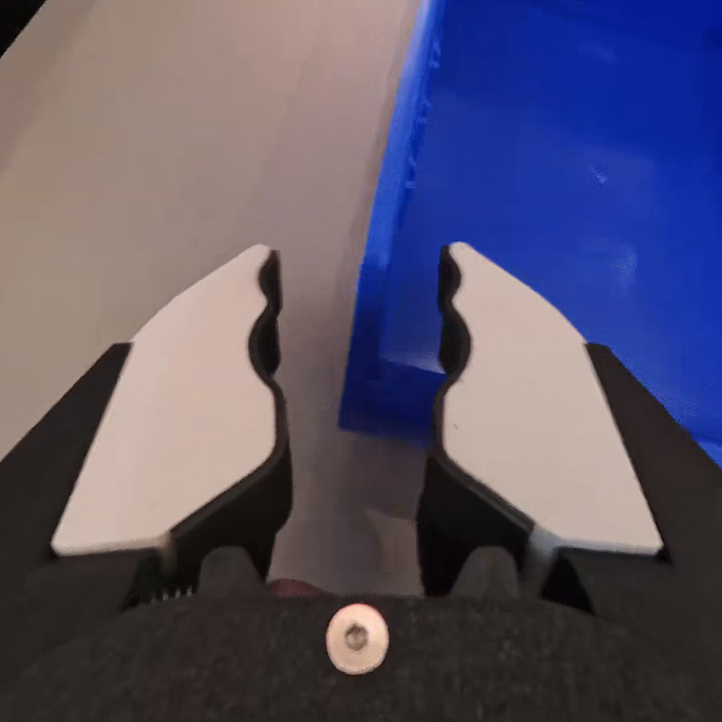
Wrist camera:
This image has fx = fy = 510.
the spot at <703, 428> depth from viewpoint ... 0.201 m
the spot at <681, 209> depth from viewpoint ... 0.235 m
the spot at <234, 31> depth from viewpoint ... 0.230 m
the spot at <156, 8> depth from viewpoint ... 0.227 m
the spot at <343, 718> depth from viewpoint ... 0.049 m
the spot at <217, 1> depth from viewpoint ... 0.235 m
